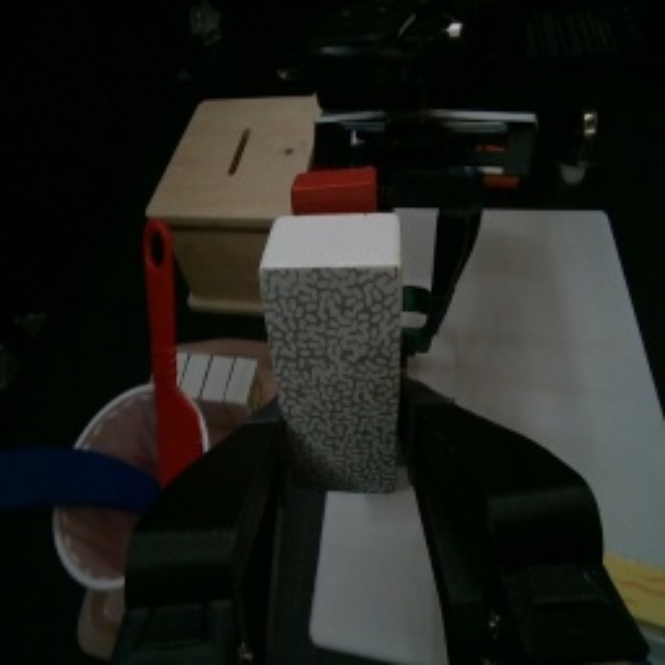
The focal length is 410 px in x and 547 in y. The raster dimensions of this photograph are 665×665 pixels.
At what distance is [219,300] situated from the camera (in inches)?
17.90

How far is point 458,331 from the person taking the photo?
406 millimetres

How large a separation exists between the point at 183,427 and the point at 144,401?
37 millimetres

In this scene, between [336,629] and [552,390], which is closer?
[336,629]

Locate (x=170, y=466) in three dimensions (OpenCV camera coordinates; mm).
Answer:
(-113, 68, 279)

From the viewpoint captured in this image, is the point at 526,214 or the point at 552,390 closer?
the point at 552,390

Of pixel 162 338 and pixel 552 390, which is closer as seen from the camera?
pixel 162 338

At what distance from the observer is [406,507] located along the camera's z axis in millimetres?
332

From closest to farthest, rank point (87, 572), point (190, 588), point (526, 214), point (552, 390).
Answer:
point (190, 588)
point (87, 572)
point (552, 390)
point (526, 214)

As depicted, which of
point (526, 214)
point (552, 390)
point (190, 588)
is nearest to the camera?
point (190, 588)

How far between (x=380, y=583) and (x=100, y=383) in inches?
12.94

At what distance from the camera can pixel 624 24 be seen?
2.019 feet

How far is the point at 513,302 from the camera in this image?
41.3 centimetres

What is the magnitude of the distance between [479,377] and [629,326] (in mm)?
152

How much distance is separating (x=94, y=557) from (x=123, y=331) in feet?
0.84

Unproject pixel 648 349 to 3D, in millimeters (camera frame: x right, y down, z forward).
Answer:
(290, 10, 372)

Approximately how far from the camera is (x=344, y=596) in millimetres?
307

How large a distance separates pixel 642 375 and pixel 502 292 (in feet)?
0.44

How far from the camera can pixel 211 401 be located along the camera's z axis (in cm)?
36.0

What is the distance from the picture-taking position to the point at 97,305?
1.599ft

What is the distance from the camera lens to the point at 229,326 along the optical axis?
17.64 inches

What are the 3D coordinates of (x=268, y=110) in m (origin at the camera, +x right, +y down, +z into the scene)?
(-0.071, -0.183, 0.439)
